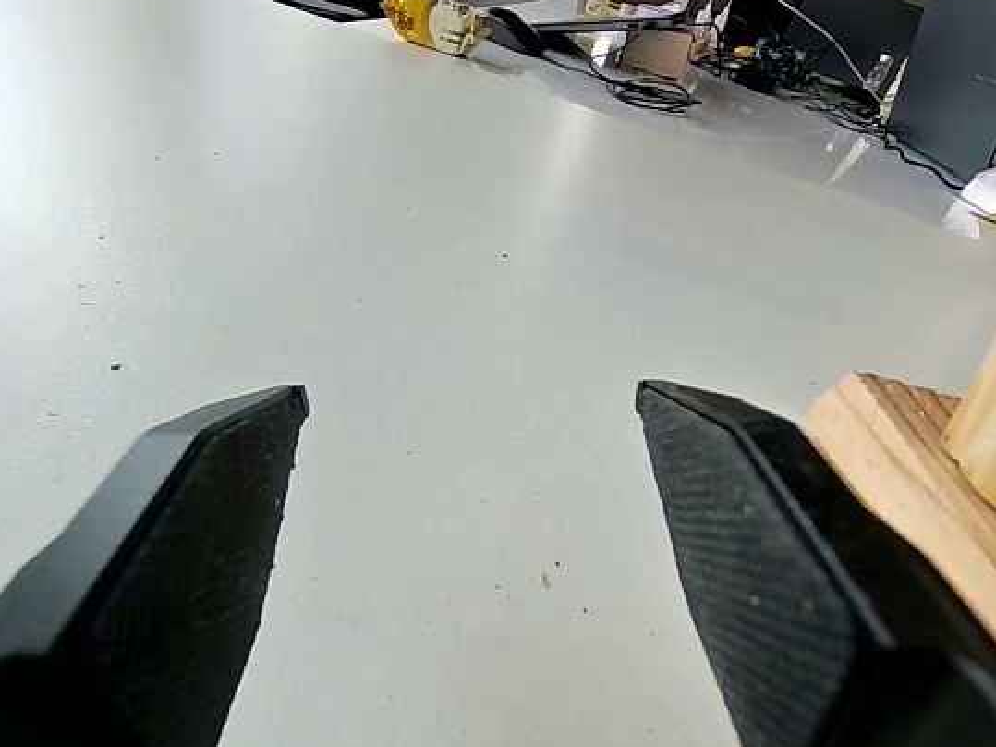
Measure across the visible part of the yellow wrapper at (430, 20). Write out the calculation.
Actual size ≈ 10.4 cm
Opposite edges: (383, 7), (484, 36)
Apparent size = sqrt((484 - 383)^2 + (36 - 7)^2) = 105 px
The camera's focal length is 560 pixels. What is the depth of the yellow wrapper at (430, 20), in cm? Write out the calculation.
Depth = focal length * actual size / apparent size = 560 * 10.4 / 105 = 55.5 cm
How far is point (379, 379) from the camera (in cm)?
16.9
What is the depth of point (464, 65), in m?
0.551
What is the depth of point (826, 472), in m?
0.063
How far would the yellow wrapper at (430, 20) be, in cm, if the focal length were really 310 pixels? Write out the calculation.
Depth = focal length * actual size / apparent size = 310 * 10.4 / 105 = 30.7 cm
